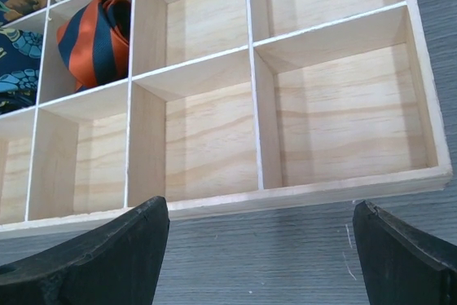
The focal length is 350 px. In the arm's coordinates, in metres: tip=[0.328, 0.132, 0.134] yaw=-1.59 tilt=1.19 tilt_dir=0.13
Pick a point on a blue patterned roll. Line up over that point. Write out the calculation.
Blue patterned roll: pixel (1, 50)
Spot straight below the gripper: (322, 234)
Error right in the image ≈ -0.284 m
Error up in the image ≈ 0.179 m
Image right, in the arm's axes = (cos(yaw), sin(yaw)) = (cos(-1.59), sin(-1.59)) = (-0.019, -1.000)
Image up, in the arm's axes = (-sin(yaw), cos(yaw)) = (1.000, -0.019)
Move = error right × image right + error up × image up = -0.284 × (-0.019, -1.000) + 0.179 × (1.000, -0.019) = (0.184, 0.281) m
Target = tip + move = (0.328, 0.132) + (0.184, 0.281) = (0.512, 0.413) m
Length of the move = √(0.184² + 0.281²) = 0.336 m
Lined up already (within 0.02 m)? 0.336 ≥ 0.02, so no
